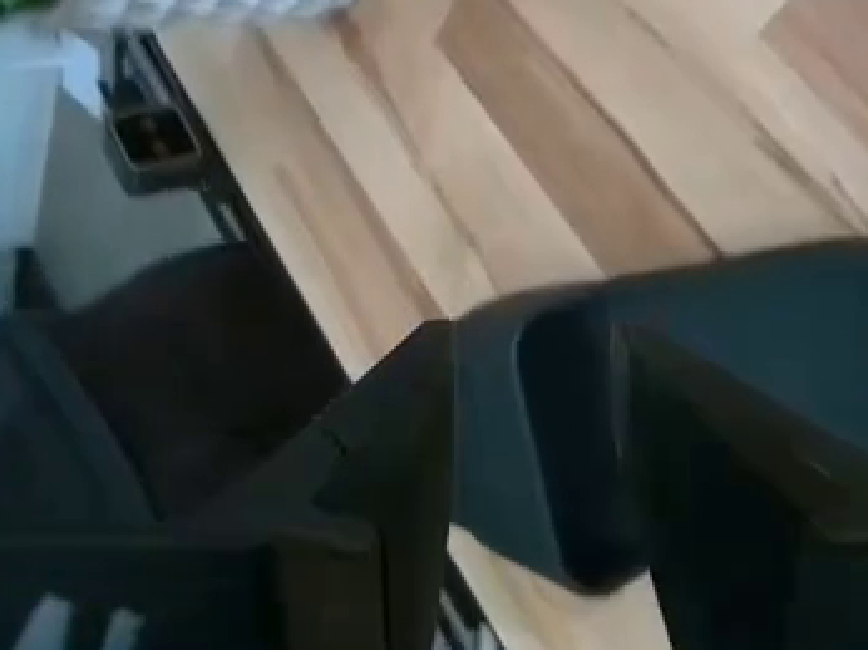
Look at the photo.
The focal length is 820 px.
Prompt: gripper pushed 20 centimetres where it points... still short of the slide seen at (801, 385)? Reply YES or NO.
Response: NO

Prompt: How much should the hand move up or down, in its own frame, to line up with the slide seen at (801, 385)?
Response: Down by 7.0 centimetres

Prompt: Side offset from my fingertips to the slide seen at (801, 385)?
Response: Right by 8.5 centimetres

